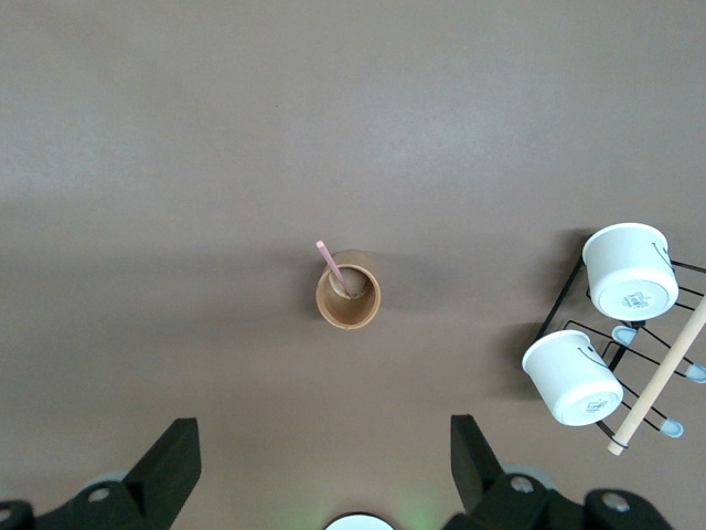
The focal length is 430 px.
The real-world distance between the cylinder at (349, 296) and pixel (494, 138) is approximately 0.303 m.
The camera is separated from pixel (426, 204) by 0.618 m.
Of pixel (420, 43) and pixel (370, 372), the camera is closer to pixel (420, 43).
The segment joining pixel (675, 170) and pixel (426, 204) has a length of 0.355 m.
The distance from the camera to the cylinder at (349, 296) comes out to 0.617 m.
